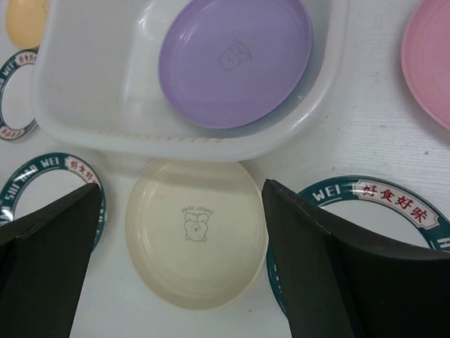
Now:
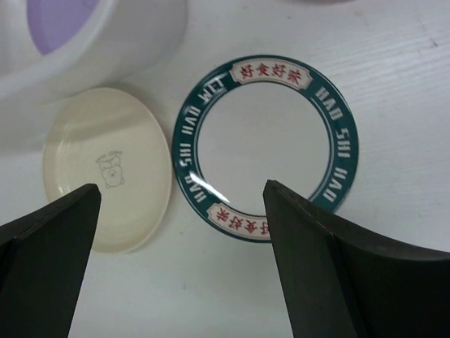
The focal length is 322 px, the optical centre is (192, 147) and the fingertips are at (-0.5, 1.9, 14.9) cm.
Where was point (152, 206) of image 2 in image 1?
[229, 275]
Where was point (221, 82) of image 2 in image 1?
[339, 189]
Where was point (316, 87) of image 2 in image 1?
[440, 233]
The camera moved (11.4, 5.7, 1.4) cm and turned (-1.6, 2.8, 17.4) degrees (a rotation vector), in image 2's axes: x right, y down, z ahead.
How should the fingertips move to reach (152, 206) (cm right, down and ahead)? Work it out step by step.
In image 1: (229, 275)
Lens distortion: small
Corrected for the turn = (229, 275) rotated by (1.6, -2.8, -17.4) degrees = (248, 250)
Shift in x = 248 - 152 = 96 px
Pixels from centre = 248 - 192 = 56 px
Depth = (focal length × move right - pixels from centre × move ahead) / shift = (322 × 11.4 - 56 × 1.4) / 96 = (3670.8 - 78.4) / 96 = 3592.4 / 96 = 37.4 cm
Right of the camera = (x - centre x) × depth / focal length = (152 - 192) × 37.4 / 322 = -4.6 cm
Down from the camera = (y - centre y) × depth / focal length = (206 - 147) × 37.4 / 322 = 6.9 cm
Offset = (right, down, depth) - fingertips = (-4.6, 6.9, 37.4) - (-0.5, 1.9, 14.9) = (-4.1, 5.0, 22.5) cm
Is that point where the fingertips would close? no
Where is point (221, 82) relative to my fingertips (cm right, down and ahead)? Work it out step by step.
In image 1: (339, 189)
Lens distortion: small
Corrected for the turn = (339, 189) rotated by (1.6, -2.8, -17.4) degrees = (325, 137)
Shift in x = 325 - 221 = 104 px
Pixels from centre = 325 - 192 = 133 px
Depth = (focal length × move right - pixels from centre × move ahead) / shift = (322 × 11.4 - 133 × 1.4) / 104 = (3670.8 - 186.2) / 104 = 3484.6 / 104 = 33.5 cm
Right of the camera = (x - centre x) × depth / focal length = (221 - 192) × 33.5 / 322 = 3.0 cm
Down from the camera = (y - centre y) × depth / focal length = (82 - 147) × 33.5 / 322 = -6.8 cm
Offset = (right, down, depth) - fingertips = (3.0, -6.8, 33.5) - (-0.5, 1.9, 14.9) = (3.5, -8.7, 18.6) cm
Is that point where the fingertips would close? no
